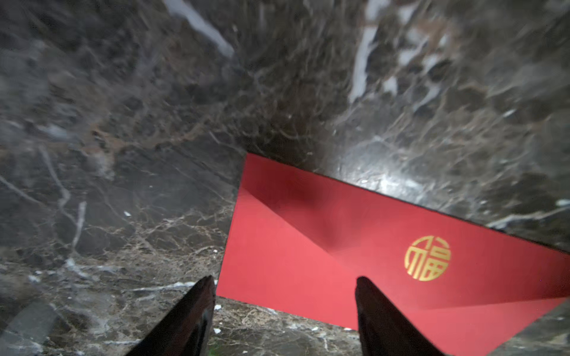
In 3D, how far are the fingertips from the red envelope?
117 millimeters.
